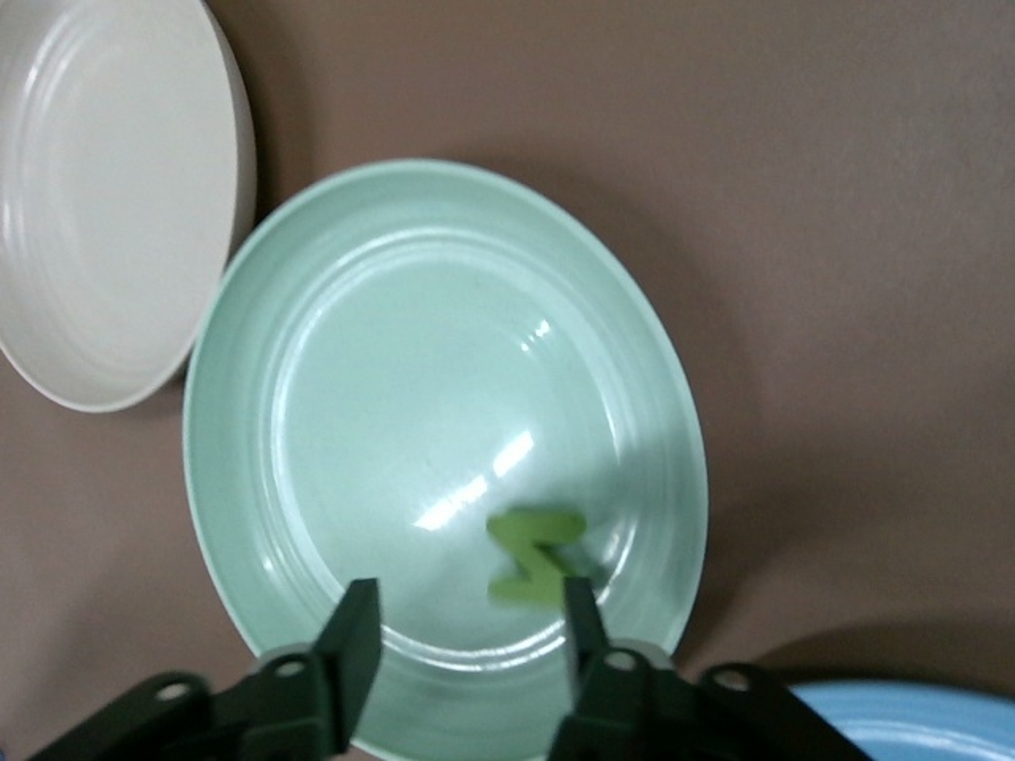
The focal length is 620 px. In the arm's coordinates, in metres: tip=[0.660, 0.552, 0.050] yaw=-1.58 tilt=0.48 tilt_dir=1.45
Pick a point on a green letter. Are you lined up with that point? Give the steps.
Green letter: pixel (536, 557)
Spot straight below the gripper: (529, 561)
Gap right in the picture ~ 0.002 m
Gap up in the picture ~ 0.002 m
Picture right, in the arm's axes = (cos(yaw), sin(yaw)) = (cos(-1.58), sin(-1.58)) = (-0.009, -1.000)
Picture up, in the arm's axes = (-sin(yaw), cos(yaw)) = (1.000, -0.009)
Move = gap right * picture right + gap up * picture up = 0.002 * (-0.009, -1.000) + 0.002 * (1.000, -0.009) = (0.002, -0.002) m
Target = tip + move = (0.660, 0.552) + (0.002, -0.002) = (0.662, 0.550) m
Length of the move = sqrt(0.002**2 + (-0.002)**2) = 0.003 m
Lined up (within 0.02 m)? 0.003 < 0.02, so yes
